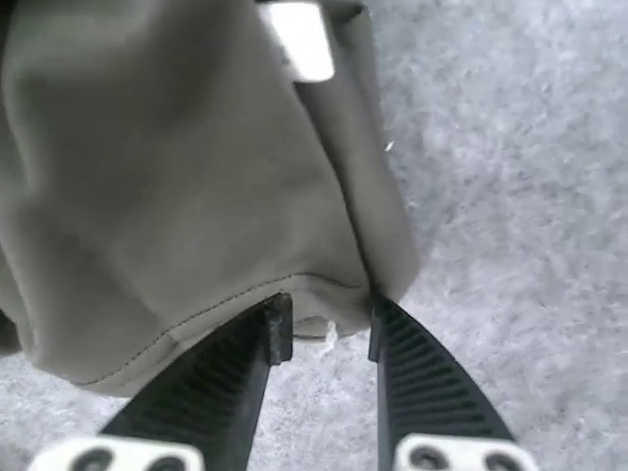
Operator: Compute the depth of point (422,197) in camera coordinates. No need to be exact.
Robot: Around 14 centimeters
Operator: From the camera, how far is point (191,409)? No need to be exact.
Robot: Around 9 centimeters
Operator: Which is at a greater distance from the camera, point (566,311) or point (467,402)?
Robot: Point (566,311)
